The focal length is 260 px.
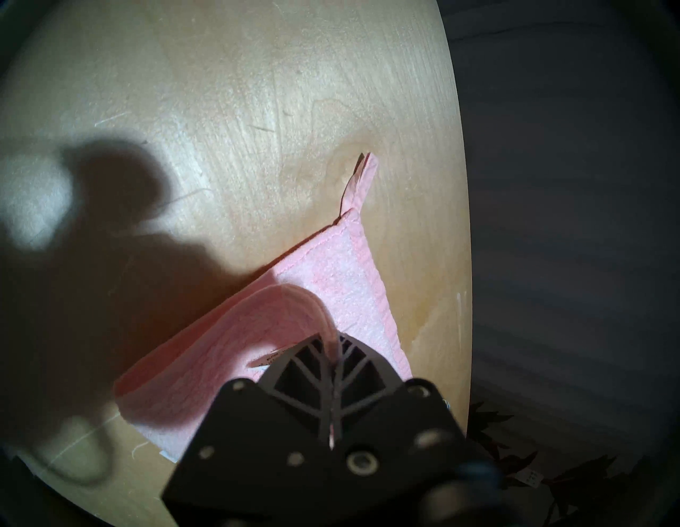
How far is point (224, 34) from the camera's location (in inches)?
4.21

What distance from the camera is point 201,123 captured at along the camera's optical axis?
0.112 m

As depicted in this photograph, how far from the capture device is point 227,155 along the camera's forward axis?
124 mm

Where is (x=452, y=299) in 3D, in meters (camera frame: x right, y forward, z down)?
(0.159, 0.342, 0.050)

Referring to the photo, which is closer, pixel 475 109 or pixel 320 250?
pixel 320 250

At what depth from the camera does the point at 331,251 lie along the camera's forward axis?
0.585ft

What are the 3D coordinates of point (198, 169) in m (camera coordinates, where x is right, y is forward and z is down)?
(-0.065, 0.116, -0.044)

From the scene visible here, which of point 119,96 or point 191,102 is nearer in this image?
point 119,96

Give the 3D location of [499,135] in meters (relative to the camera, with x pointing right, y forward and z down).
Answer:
(0.482, 0.689, -0.371)

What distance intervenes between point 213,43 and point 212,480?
16.6 cm

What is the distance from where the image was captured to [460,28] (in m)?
0.579

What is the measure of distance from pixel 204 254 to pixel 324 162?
0.092 metres

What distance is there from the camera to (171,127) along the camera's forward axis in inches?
4.11

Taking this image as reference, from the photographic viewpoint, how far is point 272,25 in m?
0.121

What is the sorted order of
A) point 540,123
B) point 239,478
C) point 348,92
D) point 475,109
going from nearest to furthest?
point 239,478 → point 348,92 → point 540,123 → point 475,109

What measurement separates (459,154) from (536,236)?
68.3 centimetres

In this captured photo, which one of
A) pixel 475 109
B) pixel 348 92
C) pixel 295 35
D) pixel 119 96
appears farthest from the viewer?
pixel 475 109

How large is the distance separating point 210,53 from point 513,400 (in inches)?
61.62

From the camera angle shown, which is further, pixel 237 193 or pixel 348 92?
pixel 348 92

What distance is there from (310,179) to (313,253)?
47 mm

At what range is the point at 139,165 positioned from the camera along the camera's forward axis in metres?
0.100

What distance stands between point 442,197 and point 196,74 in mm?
245

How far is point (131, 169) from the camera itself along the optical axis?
3.86 inches
